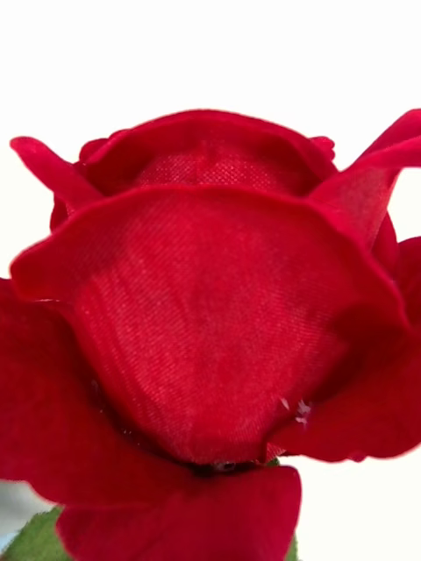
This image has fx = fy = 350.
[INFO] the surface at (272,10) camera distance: 4.1 inches
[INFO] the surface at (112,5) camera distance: 4.2 inches
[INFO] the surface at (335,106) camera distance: 4.2 inches
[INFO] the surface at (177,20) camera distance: 4.2 inches
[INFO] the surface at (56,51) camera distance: 4.3 inches
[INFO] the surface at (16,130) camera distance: 4.5 inches
